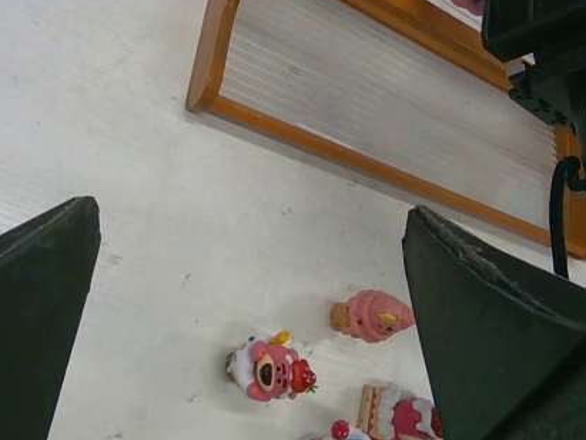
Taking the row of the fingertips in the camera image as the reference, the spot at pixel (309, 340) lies below it.
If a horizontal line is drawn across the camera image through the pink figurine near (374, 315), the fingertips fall above it.
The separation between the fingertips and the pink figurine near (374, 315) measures 27cm.
